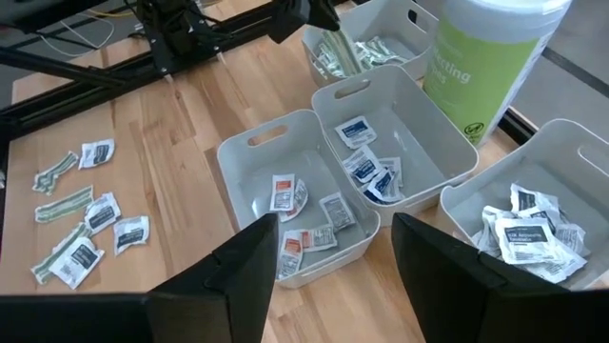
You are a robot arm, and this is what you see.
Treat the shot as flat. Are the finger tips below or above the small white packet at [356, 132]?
below
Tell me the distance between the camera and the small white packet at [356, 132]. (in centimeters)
about 46.9 centimeters
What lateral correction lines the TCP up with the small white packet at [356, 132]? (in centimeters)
right: 5.8 centimeters
